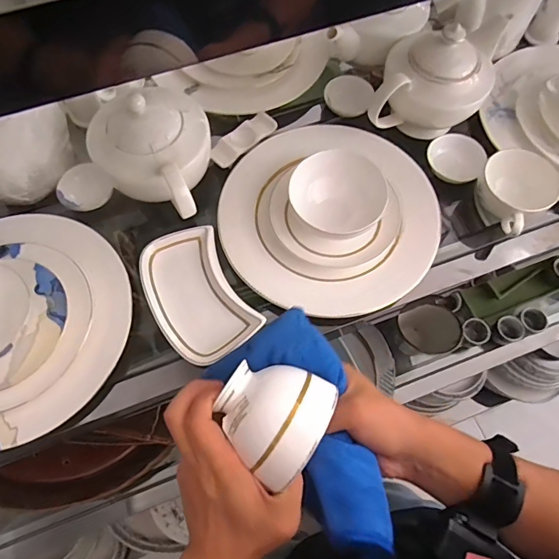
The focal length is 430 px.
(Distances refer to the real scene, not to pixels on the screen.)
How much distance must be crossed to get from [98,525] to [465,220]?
3.653 feet

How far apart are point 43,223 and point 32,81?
0.562 ft

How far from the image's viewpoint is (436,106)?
52.6 centimetres

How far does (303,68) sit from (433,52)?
181 mm

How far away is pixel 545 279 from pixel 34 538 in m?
1.307

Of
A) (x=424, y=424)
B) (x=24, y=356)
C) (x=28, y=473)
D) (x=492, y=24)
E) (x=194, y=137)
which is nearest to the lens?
(x=424, y=424)

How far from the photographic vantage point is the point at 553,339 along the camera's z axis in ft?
2.830

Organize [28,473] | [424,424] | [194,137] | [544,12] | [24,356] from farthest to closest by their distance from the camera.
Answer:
[28,473] > [544,12] > [194,137] > [24,356] > [424,424]

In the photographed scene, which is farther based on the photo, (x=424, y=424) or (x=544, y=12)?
(x=544, y=12)

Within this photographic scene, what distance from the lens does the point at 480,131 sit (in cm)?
58.2

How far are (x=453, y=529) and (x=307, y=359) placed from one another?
0.167 m

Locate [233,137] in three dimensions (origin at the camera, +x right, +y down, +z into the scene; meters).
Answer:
(-0.061, -0.188, 0.569)

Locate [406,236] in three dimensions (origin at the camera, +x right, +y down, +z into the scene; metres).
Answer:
(0.150, -0.051, 0.506)

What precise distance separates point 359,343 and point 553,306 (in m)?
0.863

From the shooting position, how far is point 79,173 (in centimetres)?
53.1

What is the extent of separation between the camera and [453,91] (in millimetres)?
522

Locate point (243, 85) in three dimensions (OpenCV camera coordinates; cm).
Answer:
(-5.2, -27.9, 61.7)

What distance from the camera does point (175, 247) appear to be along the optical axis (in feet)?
1.679

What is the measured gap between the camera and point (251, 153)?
21.94 inches

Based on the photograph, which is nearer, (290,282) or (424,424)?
(424,424)

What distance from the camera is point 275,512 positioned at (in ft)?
0.952

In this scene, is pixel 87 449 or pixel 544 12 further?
pixel 87 449

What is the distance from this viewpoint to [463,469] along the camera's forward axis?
334 mm
